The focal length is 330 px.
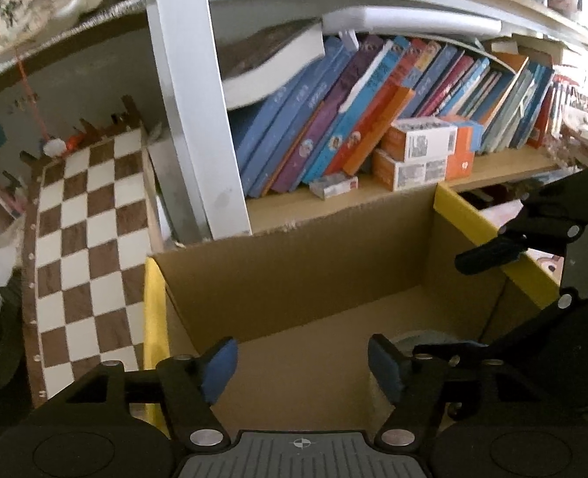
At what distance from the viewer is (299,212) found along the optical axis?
0.38m

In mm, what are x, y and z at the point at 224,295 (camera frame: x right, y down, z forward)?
(-53, 43, 244)

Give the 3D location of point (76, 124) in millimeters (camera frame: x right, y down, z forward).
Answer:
(-320, -175, 382)

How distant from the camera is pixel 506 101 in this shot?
44.4cm

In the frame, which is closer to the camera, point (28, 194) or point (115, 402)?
point (115, 402)

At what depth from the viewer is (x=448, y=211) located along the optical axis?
0.801 ft

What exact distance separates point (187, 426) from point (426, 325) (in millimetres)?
270

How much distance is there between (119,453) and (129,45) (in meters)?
0.55

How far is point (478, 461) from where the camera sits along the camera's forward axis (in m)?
0.04

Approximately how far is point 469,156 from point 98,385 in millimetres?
480

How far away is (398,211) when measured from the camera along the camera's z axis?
9.90 inches

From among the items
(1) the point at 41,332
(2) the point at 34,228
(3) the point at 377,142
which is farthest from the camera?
(3) the point at 377,142

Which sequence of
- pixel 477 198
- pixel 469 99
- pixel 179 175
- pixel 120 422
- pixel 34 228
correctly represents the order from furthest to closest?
pixel 477 198, pixel 469 99, pixel 179 175, pixel 34 228, pixel 120 422

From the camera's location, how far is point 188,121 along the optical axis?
0.24 meters

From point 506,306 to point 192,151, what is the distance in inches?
10.92

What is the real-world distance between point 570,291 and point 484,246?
0.09m

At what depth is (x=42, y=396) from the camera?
0.602 ft

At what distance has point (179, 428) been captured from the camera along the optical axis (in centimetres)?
6.0

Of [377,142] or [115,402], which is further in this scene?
[377,142]

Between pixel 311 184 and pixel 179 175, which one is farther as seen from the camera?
pixel 311 184

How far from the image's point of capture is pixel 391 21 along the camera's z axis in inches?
9.29

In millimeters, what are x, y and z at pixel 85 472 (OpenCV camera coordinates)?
(-40, 43, 40)

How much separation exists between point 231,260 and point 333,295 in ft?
0.34
